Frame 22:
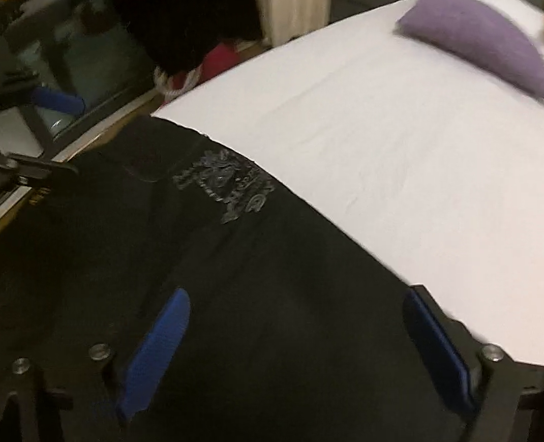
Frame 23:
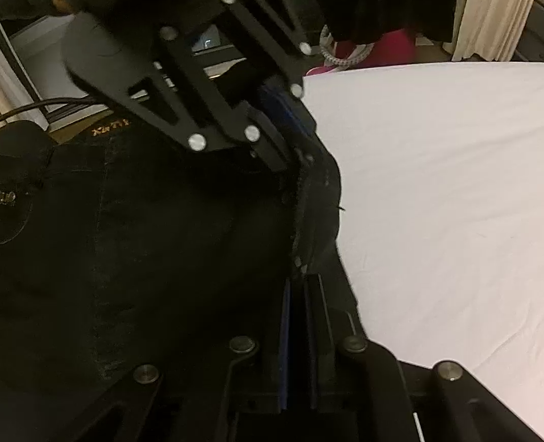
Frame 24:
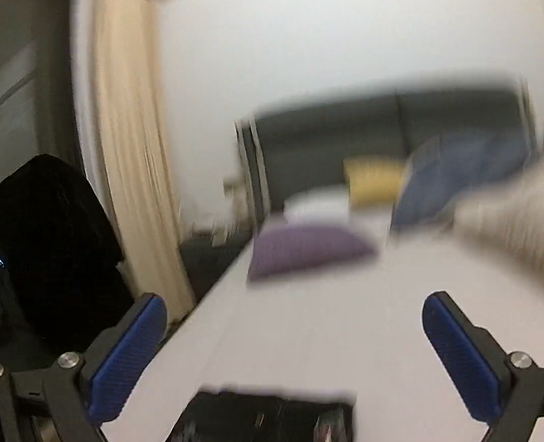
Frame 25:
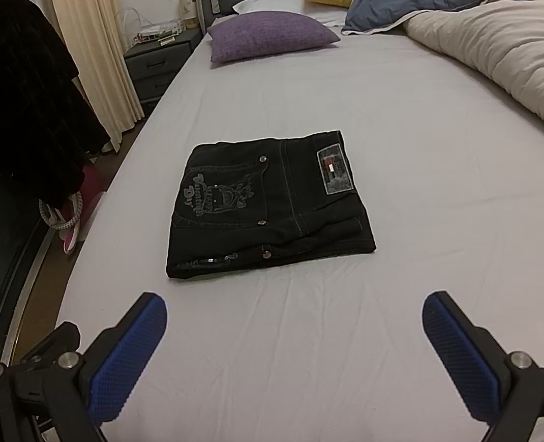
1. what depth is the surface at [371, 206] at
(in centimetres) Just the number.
46.7
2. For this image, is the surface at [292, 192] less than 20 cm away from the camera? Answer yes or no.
No.
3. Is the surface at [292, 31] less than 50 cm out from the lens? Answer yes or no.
No.
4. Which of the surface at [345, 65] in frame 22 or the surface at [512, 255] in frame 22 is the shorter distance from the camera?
surface at [512, 255] in frame 22
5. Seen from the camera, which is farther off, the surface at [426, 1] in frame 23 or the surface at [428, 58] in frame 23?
surface at [428, 58] in frame 23
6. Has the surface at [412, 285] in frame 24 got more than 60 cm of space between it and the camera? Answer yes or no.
Yes.
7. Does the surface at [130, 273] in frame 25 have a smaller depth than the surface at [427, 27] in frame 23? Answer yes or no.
Yes.
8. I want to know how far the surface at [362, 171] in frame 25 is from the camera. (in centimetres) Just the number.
52.6
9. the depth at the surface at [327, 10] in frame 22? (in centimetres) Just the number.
155.3
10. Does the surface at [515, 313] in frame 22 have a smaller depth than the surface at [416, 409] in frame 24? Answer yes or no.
Yes.
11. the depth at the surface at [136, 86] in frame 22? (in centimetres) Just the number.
139.9
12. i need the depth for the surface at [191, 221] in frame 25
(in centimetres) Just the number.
45.1
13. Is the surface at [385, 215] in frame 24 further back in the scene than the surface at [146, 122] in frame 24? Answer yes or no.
No.
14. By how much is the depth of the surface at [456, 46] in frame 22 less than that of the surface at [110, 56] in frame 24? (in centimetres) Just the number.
94.3
